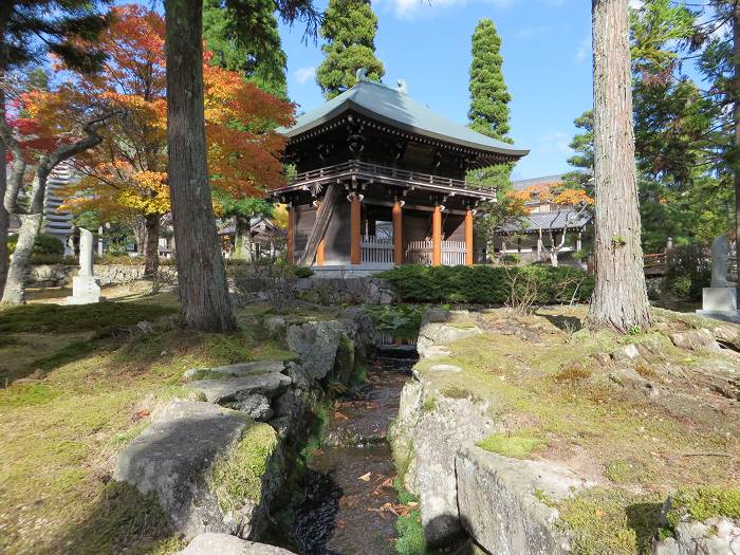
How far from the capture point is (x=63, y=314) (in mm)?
7273

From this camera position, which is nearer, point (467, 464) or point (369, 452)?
point (467, 464)

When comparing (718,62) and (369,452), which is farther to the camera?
(718,62)

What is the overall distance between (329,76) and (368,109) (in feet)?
41.7

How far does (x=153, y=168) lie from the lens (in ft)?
45.5

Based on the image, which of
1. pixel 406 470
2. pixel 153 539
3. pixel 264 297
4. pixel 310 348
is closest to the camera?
pixel 153 539

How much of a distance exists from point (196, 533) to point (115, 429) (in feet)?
4.41

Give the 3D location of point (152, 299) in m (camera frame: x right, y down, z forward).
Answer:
(-6.35, 0.65, 11.84)

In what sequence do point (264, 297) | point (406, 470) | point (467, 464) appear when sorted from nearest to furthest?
1. point (467, 464)
2. point (406, 470)
3. point (264, 297)

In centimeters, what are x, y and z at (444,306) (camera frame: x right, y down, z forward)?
(259, 99, 1407)

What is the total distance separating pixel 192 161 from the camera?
5316 mm

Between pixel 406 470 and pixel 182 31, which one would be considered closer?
pixel 406 470

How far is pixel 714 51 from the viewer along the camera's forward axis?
38.0 feet

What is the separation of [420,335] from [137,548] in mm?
5665

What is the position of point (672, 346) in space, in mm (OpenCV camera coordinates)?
(3112, 706, 4164)

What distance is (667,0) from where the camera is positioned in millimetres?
7547

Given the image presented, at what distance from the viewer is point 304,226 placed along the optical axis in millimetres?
18828

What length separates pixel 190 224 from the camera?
528 cm

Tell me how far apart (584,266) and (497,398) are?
2915 cm

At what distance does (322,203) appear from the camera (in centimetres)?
1678

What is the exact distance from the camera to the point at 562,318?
719 centimetres

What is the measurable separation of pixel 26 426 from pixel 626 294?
5.66 metres

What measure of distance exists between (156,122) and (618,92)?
1222 cm
